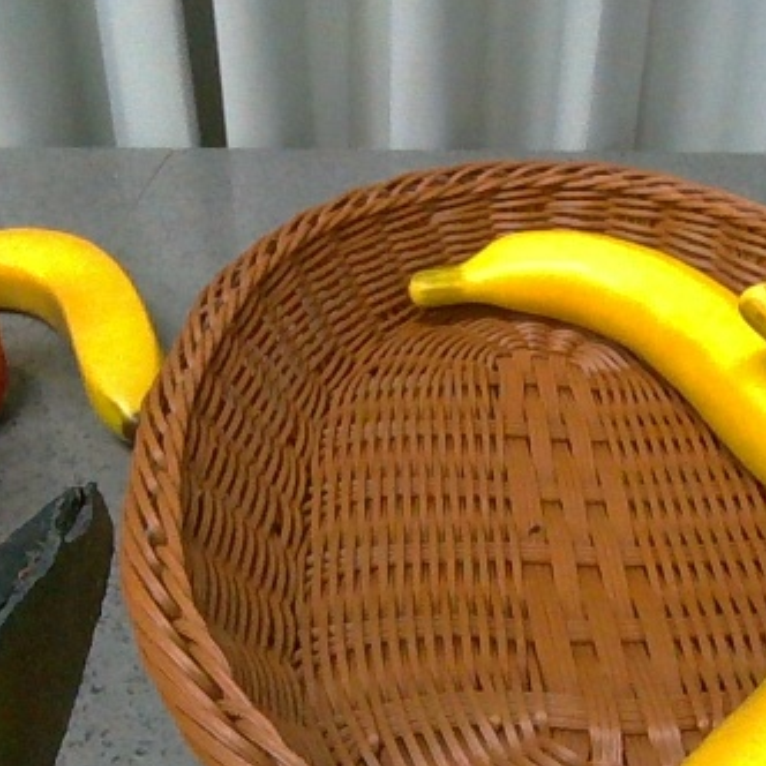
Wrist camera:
(1) Which way should you move, and how far in each direction, so you point directly at the brown wicker basket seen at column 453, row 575? Roughly is fine.
Solution: 1 cm to the right and 14 cm down
(2) Determine if the end effector, advanced 8 cm along its pointing direction, would still be short of the brown wicker basket.
Solution: yes
